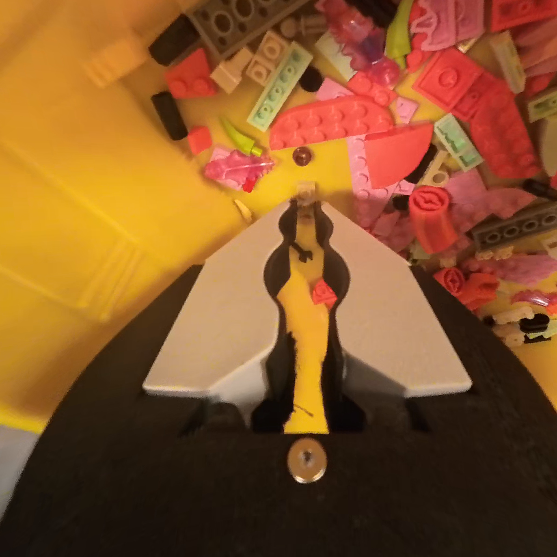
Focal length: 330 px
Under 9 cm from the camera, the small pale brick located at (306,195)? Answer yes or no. No.
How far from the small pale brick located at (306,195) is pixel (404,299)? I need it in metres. The distance is about 0.076 m.
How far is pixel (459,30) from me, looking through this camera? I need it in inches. Approximately 3.3 in.
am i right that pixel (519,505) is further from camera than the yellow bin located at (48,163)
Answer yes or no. No.
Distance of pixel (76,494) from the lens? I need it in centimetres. I'd estimate 5.8 cm.
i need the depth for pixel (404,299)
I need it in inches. About 3.3 in from the camera.
